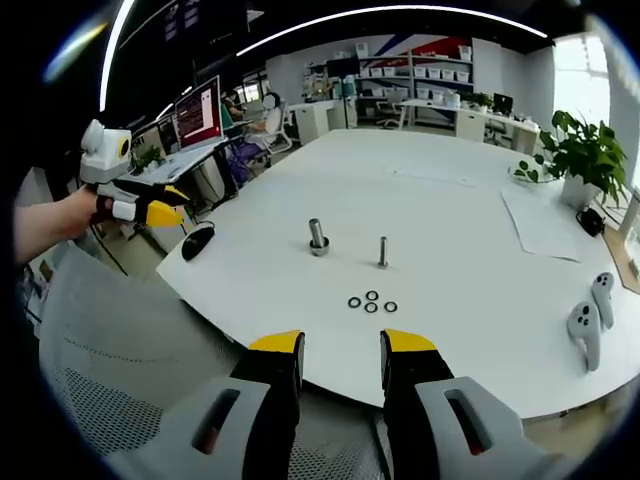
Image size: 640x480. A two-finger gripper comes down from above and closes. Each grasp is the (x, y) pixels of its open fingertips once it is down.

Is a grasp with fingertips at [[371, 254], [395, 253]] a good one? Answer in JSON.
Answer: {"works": true}

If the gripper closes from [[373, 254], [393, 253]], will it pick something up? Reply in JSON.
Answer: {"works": true}

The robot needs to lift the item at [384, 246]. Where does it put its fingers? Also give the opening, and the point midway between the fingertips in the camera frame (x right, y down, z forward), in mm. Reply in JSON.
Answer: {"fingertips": [[366, 253], [400, 252]], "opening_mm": 54, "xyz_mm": [77, 20, 324]}

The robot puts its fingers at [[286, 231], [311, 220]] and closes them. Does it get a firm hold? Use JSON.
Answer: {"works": false, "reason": "misses"}

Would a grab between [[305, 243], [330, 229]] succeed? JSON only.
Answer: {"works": true}

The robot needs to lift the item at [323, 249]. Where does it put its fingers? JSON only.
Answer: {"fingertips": [[302, 239], [332, 233]]}

